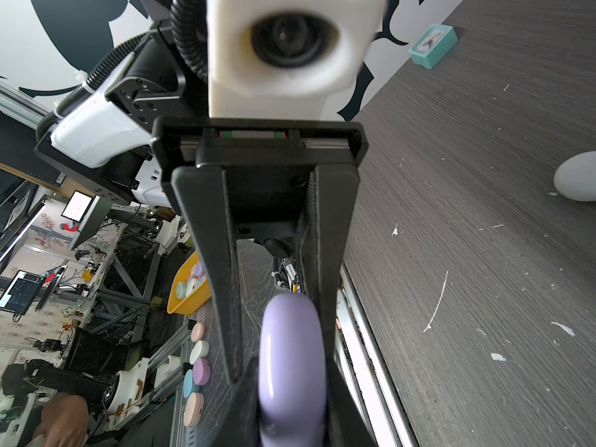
Of the spot at pixel [180, 190] and the spot at pixel [487, 183], is the latter farther from the camera?
Options: No | Yes
Answer: Yes
Work out which of the spot at pixel [101, 218] and the spot at pixel [154, 138] is closer to the camera.
Options: the spot at pixel [101, 218] | the spot at pixel [154, 138]
Answer: the spot at pixel [154, 138]
Say the depth of the spot at pixel [481, 405].
Options: 25cm | 12cm
Answer: 25cm
Can you tell how far the spot at pixel [196, 200] is from the camera?
Options: 10cm | 6cm | 2cm | 3cm
Answer: 10cm
Find the distance between the spot at pixel [213, 408] and the camera.
Options: 33cm | 53cm
Answer: 53cm
